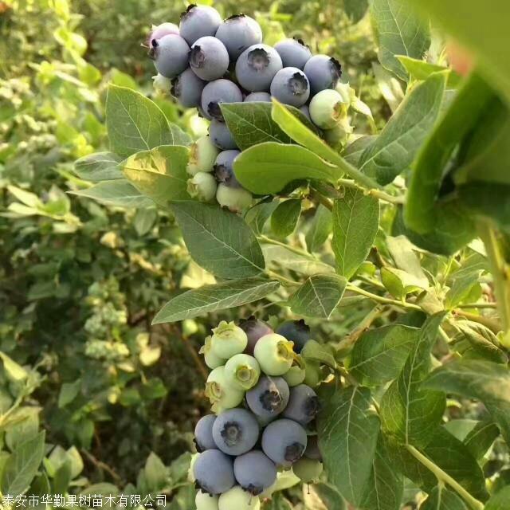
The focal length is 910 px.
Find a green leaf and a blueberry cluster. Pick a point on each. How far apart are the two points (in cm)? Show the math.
Green leaf: pixel (442, 154), depth ≈ 23.1 cm
Blueberry cluster: pixel (236, 78), depth ≈ 33.0 cm
Gap across the image ≈ 6.7 cm
Depth gap = 33.0 − 23.1 = 9.9 cm
Distance = √(gap across the image² + depth gap²) = √(6.7² + 9.9²) = 12.0 cm
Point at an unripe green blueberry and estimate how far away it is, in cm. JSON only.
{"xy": [221, 392], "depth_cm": 31.7}
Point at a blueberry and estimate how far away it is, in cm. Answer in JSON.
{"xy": [236, 431], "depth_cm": 31.5}
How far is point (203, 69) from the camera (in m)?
0.32
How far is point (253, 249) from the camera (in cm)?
34.0
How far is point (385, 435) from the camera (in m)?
0.34
